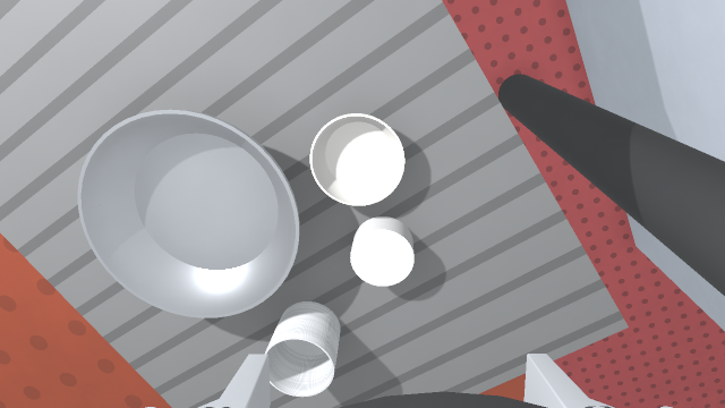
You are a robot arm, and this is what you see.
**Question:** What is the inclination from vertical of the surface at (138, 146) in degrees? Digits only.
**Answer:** 42

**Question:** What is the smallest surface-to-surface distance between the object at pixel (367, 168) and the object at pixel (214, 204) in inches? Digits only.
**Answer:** 0.7

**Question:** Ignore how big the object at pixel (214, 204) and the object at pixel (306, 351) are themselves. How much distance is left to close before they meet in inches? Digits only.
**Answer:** 1.0

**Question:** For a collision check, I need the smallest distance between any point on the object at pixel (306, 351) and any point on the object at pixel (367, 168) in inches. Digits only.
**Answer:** 3.5

